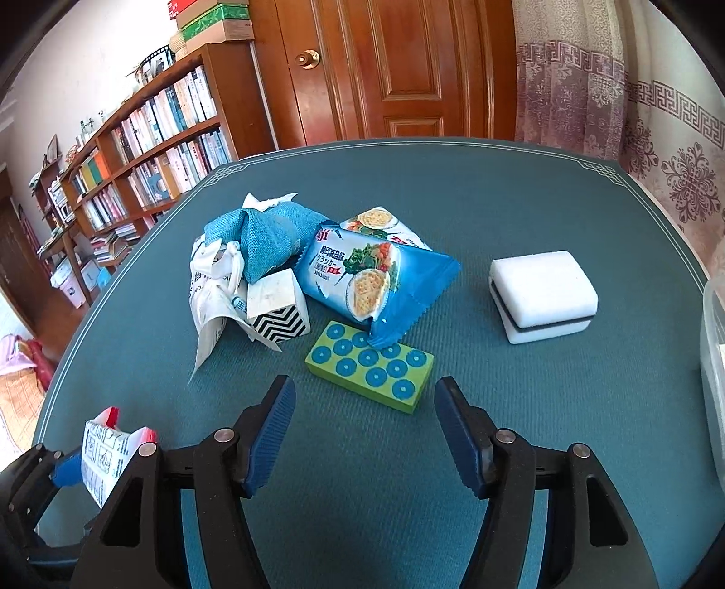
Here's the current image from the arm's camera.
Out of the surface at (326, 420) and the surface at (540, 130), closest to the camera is the surface at (326, 420).
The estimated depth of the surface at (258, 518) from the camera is 10.1 centimeters.
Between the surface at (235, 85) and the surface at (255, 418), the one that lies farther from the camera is the surface at (235, 85).
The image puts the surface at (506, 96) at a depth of 59.8 centimeters.
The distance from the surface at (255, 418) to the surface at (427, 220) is 20.2 centimeters.
